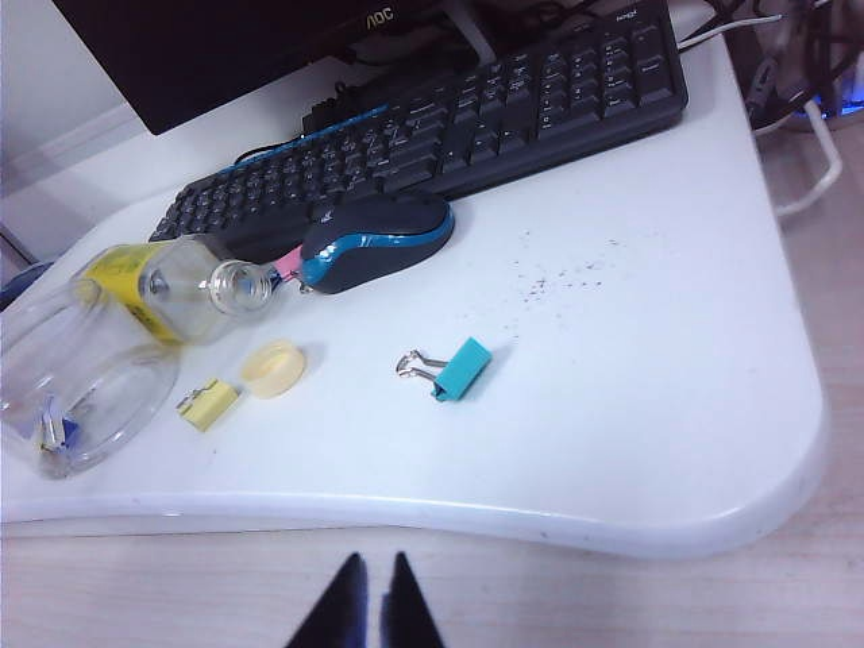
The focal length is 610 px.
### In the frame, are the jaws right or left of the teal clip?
Left.

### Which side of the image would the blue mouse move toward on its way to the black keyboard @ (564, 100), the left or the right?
Right.

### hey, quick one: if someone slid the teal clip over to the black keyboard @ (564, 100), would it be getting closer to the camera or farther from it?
Farther.

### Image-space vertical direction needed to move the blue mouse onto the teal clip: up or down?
Down.

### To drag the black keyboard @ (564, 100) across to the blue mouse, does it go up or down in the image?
Down.

